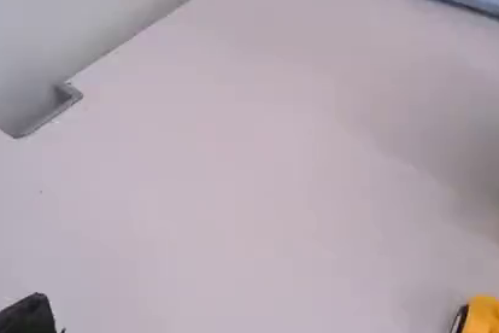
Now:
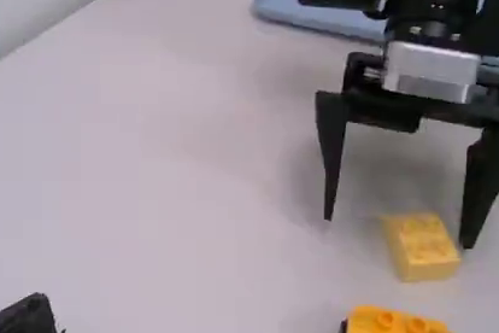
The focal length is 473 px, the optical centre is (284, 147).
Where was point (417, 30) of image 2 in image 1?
moved
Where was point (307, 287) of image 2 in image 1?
[430, 267]
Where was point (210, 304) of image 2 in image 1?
[339, 265]
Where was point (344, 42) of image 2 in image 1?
[497, 24]
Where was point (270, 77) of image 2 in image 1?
[415, 55]
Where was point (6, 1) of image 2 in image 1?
out of view
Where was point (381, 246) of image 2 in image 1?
out of view
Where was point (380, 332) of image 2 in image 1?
out of view
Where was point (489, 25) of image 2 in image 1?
moved
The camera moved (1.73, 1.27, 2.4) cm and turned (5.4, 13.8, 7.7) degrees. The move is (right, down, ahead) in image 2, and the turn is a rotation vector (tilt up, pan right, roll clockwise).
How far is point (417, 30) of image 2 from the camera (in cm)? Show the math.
In image 1: it moved, so can't triangulate
Depth by eye ≈ 24.3 cm
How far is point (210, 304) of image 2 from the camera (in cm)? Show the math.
In image 1: (339, 265)
Lens distortion: small
Corrected for the turn = (339, 265) rotated by (-5.4, -13.8, -7.7) degrees = (244, 312)
Disparity in x = 244 − 210 = 34 px
Pixels from centre = 244 − 284 = -40 px
Depth = (focal length × move right − pixels from centre × move ahead) / disparity = (473 × 1.73 − (-40) × 2.4) / 34 = (818.29 − (-96)) / 34 = 914.29 / 34 = 26.9 cm
